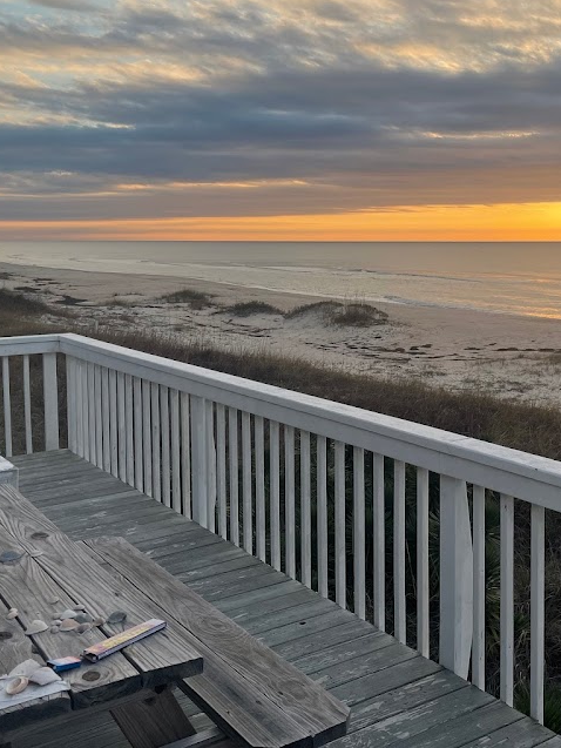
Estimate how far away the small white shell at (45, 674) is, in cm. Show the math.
Endpoints: (29, 684), (59, 676)
Real size ~ 5.8 cm
Size in pixels = sqrt((59 - 29)**2 + (684 - 676)**2) = 31 px
Focal length ~ 800 px
Depth = focal length * real size / size in pixels = 800 * 5.8 / 31 = 149.7 cm
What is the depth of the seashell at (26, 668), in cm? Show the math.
Endpoints: (11, 676), (33, 658)
Real size ~ 5.5 cm
Size in pixels = sqrt((33 - 11)**2 + (676 - 658)**2) = 28 px
Depth = focal length * real size / size in pixels = 800 * 5.5 / 28 = 157.1 cm
